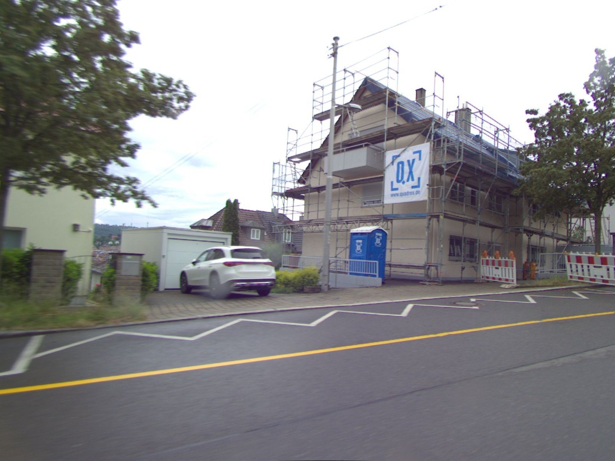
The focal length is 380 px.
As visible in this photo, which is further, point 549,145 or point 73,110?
point 549,145

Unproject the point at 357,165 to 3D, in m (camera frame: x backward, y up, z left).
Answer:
(-19.24, 3.20, -2.57)

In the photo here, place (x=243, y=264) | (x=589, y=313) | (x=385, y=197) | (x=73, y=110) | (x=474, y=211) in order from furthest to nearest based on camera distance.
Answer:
(x=474, y=211), (x=385, y=197), (x=243, y=264), (x=589, y=313), (x=73, y=110)

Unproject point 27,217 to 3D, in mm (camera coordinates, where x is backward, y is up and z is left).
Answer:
(-12673, 395, 8970)

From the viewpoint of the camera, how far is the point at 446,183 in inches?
723

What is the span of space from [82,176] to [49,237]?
22.1 feet

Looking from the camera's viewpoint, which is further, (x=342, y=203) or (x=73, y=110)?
(x=342, y=203)

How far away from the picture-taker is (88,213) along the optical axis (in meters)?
13.8

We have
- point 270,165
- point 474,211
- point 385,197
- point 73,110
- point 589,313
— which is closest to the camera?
point 73,110

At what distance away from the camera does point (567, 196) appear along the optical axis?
14430 millimetres

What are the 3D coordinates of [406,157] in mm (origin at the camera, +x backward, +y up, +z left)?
(-16791, 3139, -4449)

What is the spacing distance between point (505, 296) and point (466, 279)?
25.7 feet

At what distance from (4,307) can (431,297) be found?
8798mm

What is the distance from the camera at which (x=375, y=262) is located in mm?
14256

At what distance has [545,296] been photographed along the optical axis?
30.7 feet

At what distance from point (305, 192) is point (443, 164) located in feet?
34.5

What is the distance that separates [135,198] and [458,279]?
44.0ft

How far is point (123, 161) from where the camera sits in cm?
858

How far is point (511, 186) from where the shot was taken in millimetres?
19387

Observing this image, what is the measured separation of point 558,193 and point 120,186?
47.5 feet

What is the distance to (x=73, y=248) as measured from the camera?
1349 cm

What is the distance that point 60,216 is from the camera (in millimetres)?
13263

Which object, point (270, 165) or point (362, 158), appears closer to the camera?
point (362, 158)
